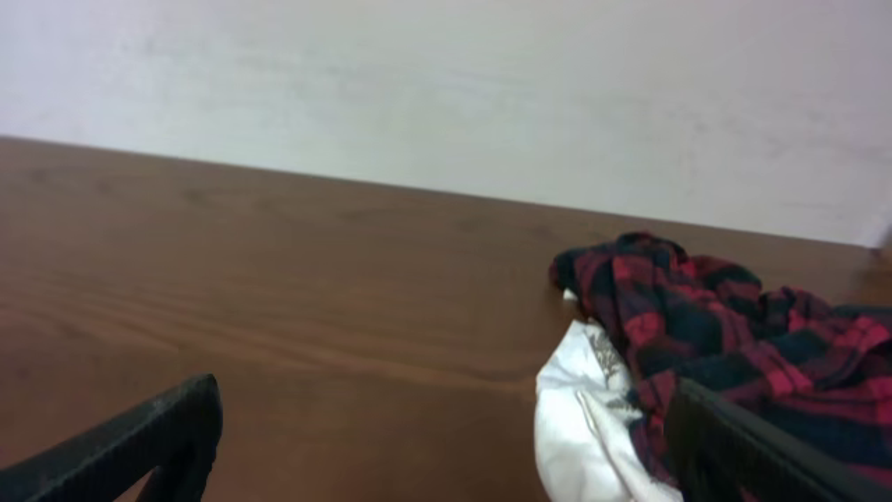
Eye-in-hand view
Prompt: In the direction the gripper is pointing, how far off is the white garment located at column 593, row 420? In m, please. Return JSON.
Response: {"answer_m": 0.140}

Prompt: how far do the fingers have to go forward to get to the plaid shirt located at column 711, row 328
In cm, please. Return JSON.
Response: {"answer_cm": 17.4}

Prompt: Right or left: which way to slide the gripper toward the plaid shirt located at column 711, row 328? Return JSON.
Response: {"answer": "right"}

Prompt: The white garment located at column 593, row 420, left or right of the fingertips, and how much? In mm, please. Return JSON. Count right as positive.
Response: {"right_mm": 93}

